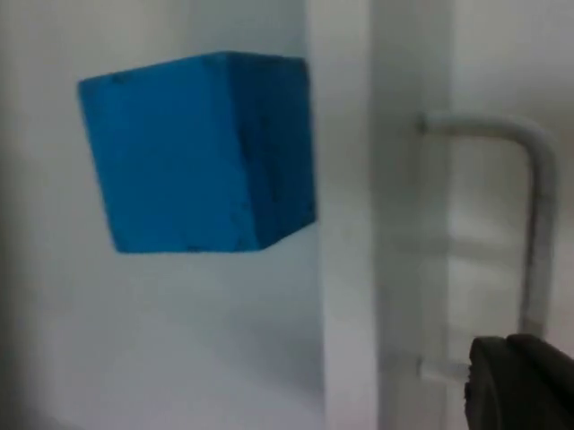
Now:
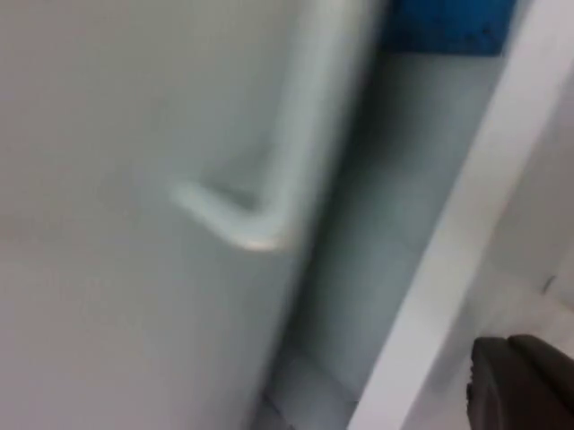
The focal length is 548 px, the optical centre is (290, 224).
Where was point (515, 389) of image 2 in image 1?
on the gripper
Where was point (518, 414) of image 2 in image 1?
on the gripper
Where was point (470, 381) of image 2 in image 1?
on the gripper
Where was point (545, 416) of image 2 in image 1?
on the gripper
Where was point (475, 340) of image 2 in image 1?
on the gripper
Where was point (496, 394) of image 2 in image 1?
on the gripper
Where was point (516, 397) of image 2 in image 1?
on the gripper
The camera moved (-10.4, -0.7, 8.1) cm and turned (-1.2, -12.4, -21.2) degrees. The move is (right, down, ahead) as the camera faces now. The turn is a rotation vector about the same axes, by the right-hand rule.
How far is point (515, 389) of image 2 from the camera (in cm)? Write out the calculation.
Same point in image 1: it moves with the camera, so can't triangulate
Estimated depth ≈ 9.3 cm
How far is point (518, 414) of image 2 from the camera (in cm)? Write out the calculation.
Same point in image 1: it moves with the camera, so can't triangulate
Estimated depth ≈ 8.6 cm
